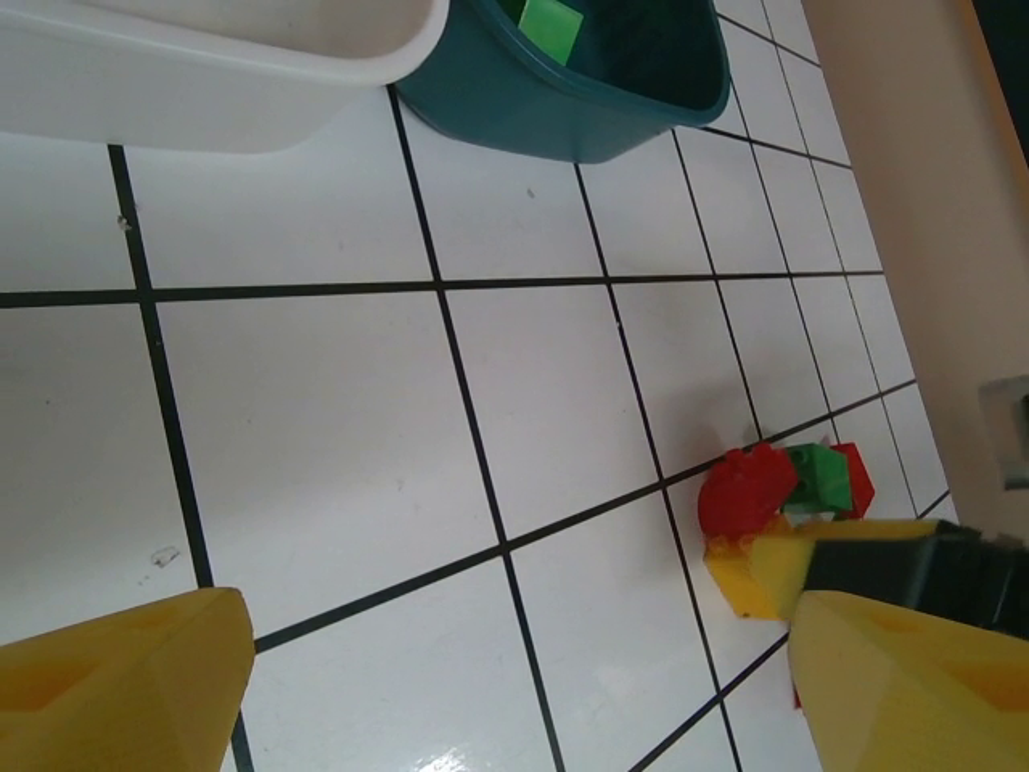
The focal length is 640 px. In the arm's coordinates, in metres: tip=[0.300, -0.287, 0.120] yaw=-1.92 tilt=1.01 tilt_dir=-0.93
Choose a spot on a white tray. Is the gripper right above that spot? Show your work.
White tray: pixel (209, 65)
Going straight down, the gripper lands at: (255, 614)
Error right in the picture ≈ -0.047 m
Error up in the picture ≈ 0.111 m
Picture right, in the arm's axes = (cos(yaw), sin(yaw)) = (cos(-1.92), sin(-1.92)) = (-0.342, -0.940)
Picture up, in the arm's axes = (-sin(yaw), cos(yaw)) = (0.940, -0.342)
Move = error right × picture right + error up × picture up = -0.047 × (-0.342, -0.940) + 0.111 × (0.940, -0.342) = (0.120, 0.006) m
Target = tip + move = (0.300, -0.287) + (0.120, 0.006) = (0.420, -0.281) m
Length of the move = √(0.120² + 0.006²) = 0.120 m
Lined up (within 0.02 m)? 0.120 ≥ 0.02, so no
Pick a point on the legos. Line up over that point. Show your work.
Legos: pixel (748, 491)
Going straight down, the gripper lands at: (255, 614)
Error right in the picture ≈ 0.221 m
Error up in the picture ≈ 0.054 m
Picture right, in the arm's axes = (cos(yaw), sin(yaw)) = (cos(-1.92), sin(-1.92)) = (-0.342, -0.940)
Picture up, in the arm's axes = (-sin(yaw), cos(yaw)) = (0.940, -0.342)
Move = error right × picture right + error up × picture up = 0.221 × (-0.342, -0.940) + 0.054 × (0.940, -0.342) = (-0.025, -0.226) m
Target = tip + move = (0.300, -0.287) + (-0.025, -0.226) = (0.275, -0.513) m
Length of the move = √((-0.025)² + (-0.226)²) = 0.227 m
Lined up already (within 0.02 m)? 0.227 ≥ 0.02, so no
